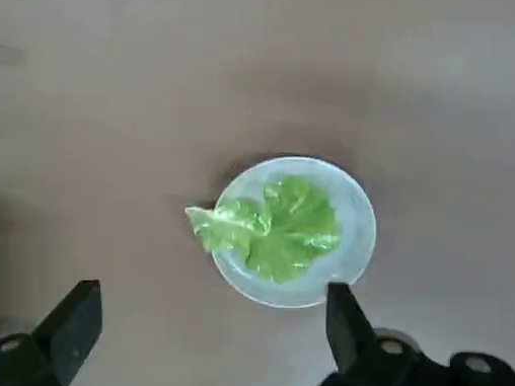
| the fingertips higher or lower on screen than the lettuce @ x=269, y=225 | lower |
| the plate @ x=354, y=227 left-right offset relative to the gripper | right: 135 mm |
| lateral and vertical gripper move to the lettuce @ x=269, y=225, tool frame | right: 40 mm, down: 59 mm |
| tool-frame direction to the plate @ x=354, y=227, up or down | down |
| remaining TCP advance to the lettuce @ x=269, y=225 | 284 mm |
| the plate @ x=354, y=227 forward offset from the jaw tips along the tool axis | 283 mm |
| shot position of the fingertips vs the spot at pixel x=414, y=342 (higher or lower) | higher |
